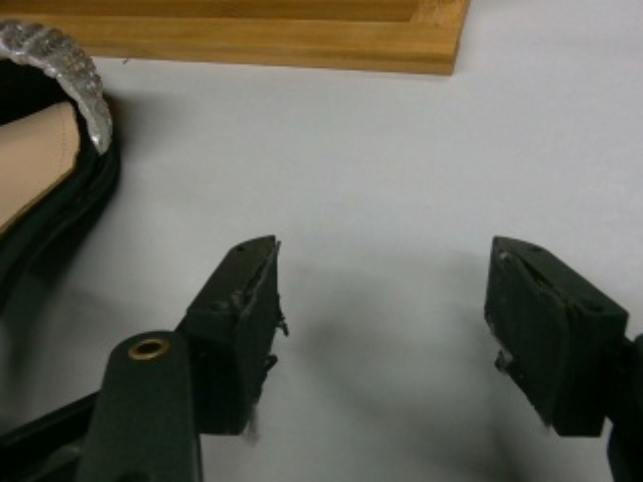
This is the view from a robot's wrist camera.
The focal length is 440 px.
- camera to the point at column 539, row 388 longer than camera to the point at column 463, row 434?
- no
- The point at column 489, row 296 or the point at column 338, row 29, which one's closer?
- the point at column 489, row 296
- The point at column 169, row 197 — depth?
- 158 millimetres
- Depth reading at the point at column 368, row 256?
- 129 millimetres
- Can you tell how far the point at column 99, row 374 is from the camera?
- 124 millimetres
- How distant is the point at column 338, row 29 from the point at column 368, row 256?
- 106 millimetres
